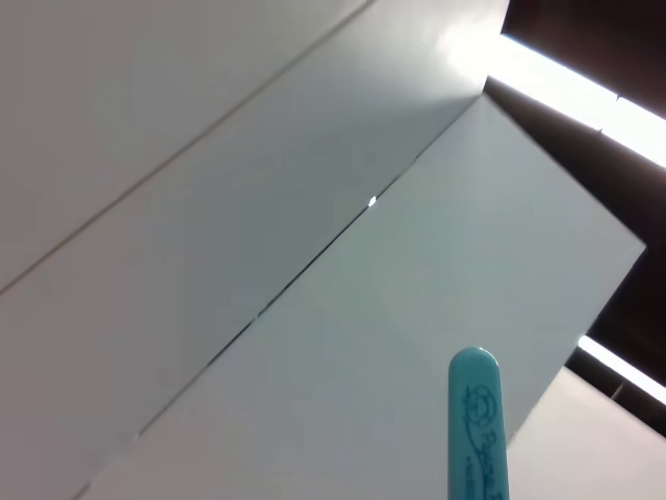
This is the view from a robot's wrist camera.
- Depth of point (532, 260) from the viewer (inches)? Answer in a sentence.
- I'd estimate 40.0 inches.
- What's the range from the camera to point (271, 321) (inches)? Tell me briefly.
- Estimated at 36.4 inches.
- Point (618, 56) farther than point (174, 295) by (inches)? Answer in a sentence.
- It's 45.0 inches deeper.
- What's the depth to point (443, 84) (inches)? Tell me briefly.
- 37.8 inches, roughly.
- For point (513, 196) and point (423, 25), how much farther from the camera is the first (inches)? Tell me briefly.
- Close to 11.0 inches.
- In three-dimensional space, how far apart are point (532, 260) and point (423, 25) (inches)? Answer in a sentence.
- It's about 16.9 inches.
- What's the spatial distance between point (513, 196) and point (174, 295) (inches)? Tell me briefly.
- Just about 24.3 inches.
